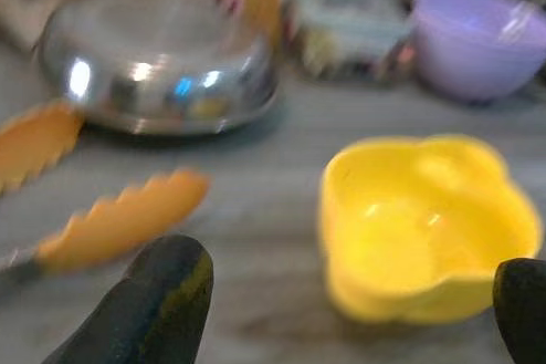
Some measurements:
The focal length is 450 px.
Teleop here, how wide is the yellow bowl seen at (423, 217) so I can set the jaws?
11.3 cm.
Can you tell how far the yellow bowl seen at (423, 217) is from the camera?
26.8 cm.
